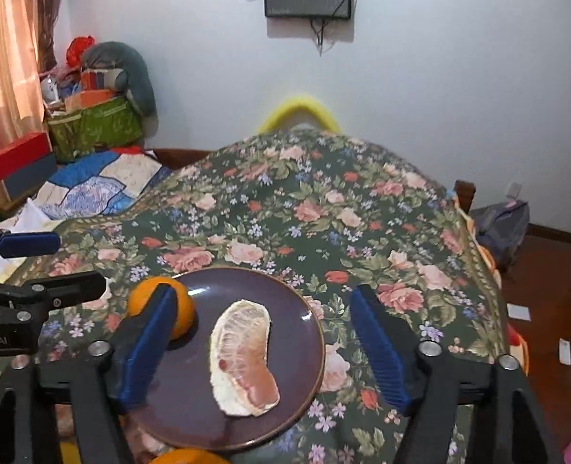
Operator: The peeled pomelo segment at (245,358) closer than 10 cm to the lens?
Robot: nope
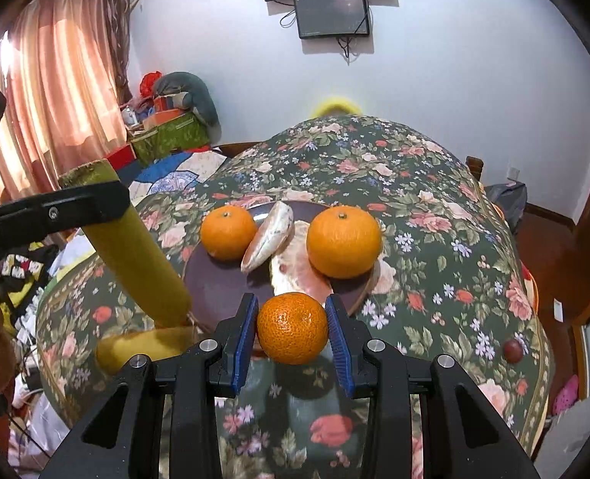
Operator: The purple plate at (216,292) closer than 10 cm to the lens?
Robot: nope
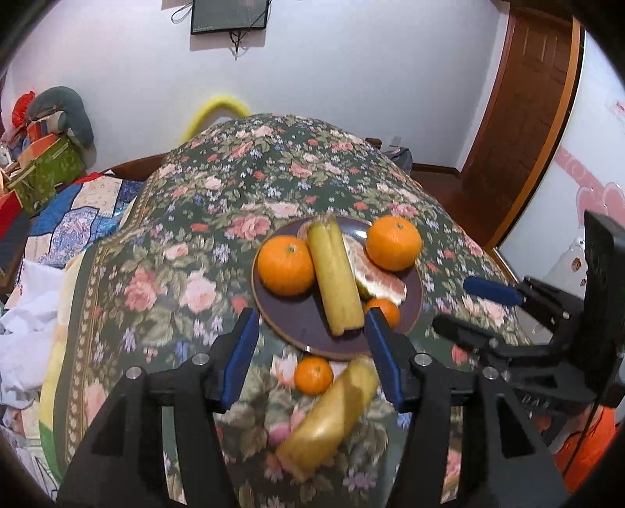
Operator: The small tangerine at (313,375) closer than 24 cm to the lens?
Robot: yep
